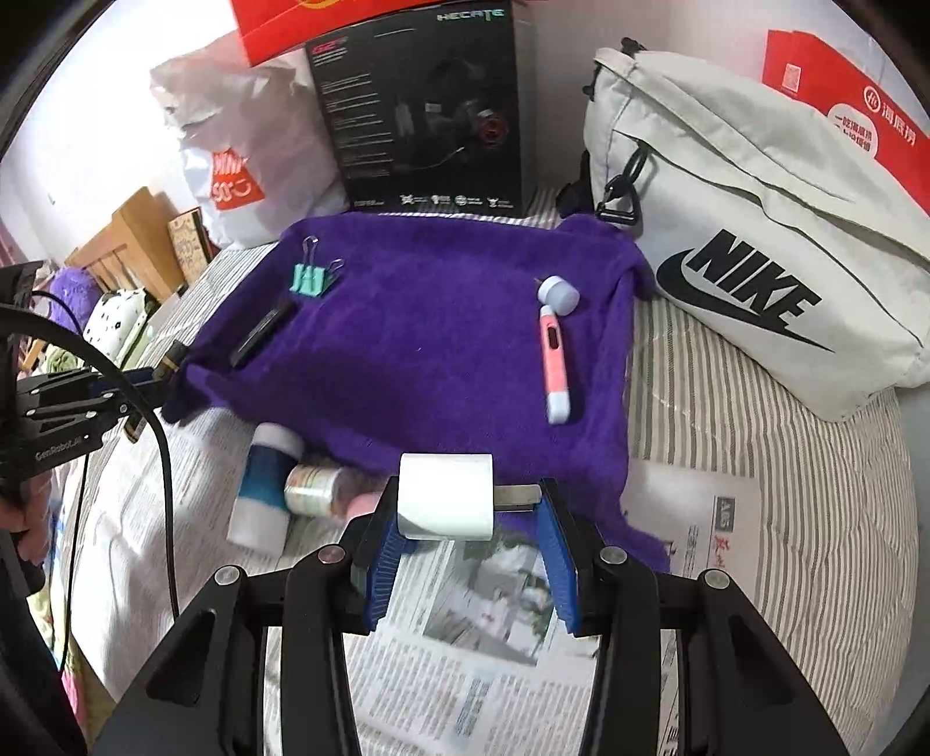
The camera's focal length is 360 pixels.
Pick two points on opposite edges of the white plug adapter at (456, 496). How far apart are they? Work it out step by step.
True size ~ 4.4 cm
Edges: (397, 496), (540, 498)
Size in pixels = sqrt((540 - 397)**2 + (498 - 496)**2) = 143 px
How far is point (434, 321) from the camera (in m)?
0.261
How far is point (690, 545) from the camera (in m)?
0.156
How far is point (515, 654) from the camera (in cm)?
14.4
